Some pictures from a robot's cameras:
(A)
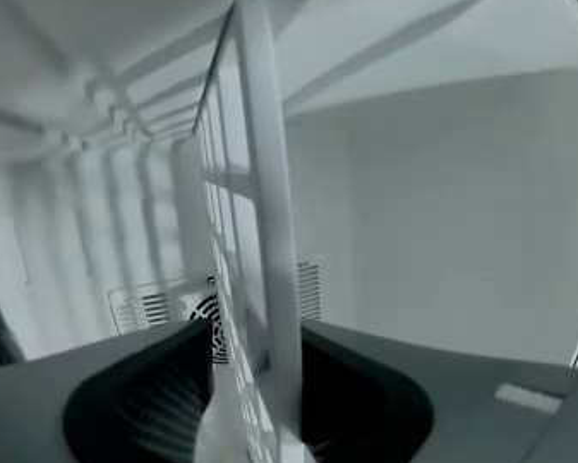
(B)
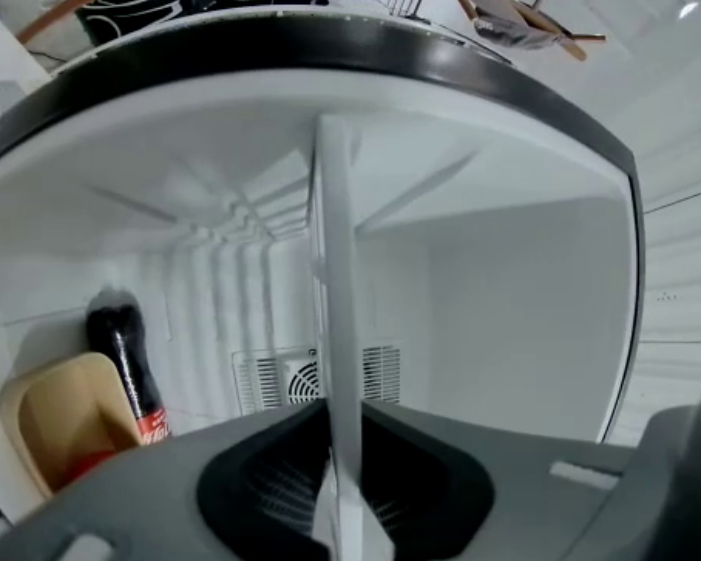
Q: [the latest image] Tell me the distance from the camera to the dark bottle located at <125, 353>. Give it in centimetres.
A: 16.6 cm
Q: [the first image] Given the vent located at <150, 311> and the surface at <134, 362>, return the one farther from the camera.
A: The vent located at <150, 311>
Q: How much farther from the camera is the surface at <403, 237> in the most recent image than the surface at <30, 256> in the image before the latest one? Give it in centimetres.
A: 10.9 cm
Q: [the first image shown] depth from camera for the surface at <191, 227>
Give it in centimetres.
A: 20.5 cm
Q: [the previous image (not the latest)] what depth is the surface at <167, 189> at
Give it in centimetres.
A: 18.5 cm
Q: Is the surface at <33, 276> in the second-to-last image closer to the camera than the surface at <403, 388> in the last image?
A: Yes
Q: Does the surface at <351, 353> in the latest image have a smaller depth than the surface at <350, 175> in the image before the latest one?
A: Yes
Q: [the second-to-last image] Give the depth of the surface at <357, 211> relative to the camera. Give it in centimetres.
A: 25.1 cm
